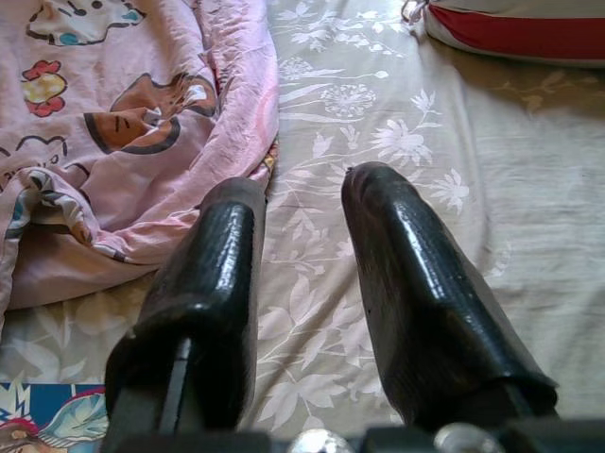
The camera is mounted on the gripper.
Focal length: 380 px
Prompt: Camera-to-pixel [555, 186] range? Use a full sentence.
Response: In this image, the depth of pixel [555, 186] is roughly 48.9 centimeters.

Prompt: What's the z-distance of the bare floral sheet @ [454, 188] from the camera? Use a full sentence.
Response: In this image, the depth of the bare floral sheet @ [454, 188] is roughly 48.1 centimeters.

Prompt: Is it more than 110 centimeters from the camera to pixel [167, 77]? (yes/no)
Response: no

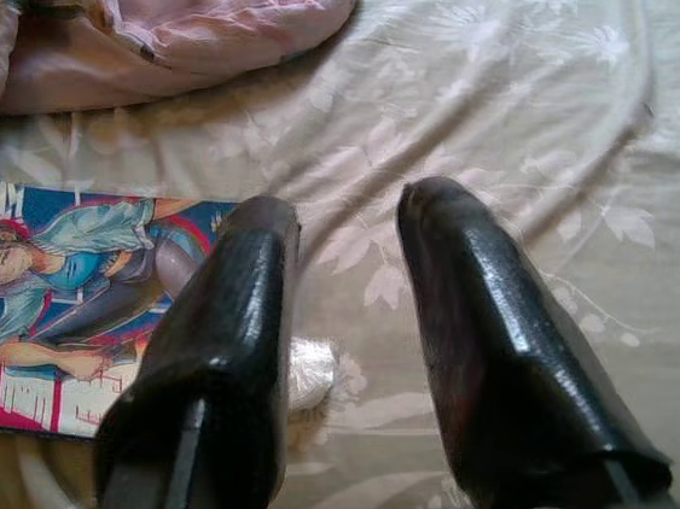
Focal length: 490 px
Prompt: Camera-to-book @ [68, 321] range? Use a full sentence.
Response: In this image, the depth of the book @ [68, 321] is roughly 26.8 centimeters.

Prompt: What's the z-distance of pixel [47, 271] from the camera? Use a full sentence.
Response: In this image, the depth of pixel [47, 271] is roughly 28.4 centimeters.

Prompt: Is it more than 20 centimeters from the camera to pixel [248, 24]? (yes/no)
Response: yes

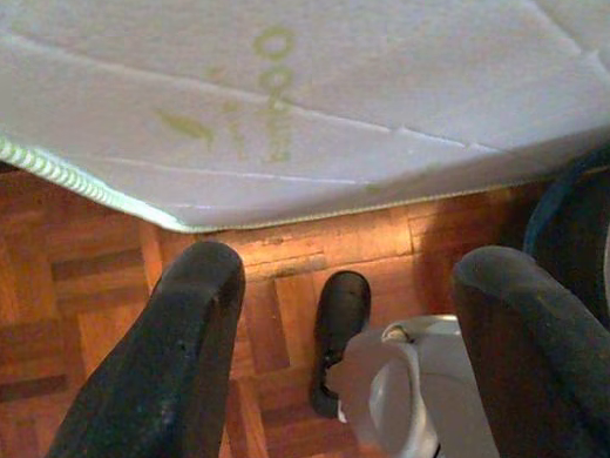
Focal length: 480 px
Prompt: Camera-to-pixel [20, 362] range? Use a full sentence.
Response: In this image, the depth of pixel [20, 362] is roughly 63.9 centimeters.

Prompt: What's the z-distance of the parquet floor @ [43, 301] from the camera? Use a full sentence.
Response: In this image, the depth of the parquet floor @ [43, 301] is roughly 64.7 centimeters.

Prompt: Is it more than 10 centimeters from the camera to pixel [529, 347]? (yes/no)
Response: no

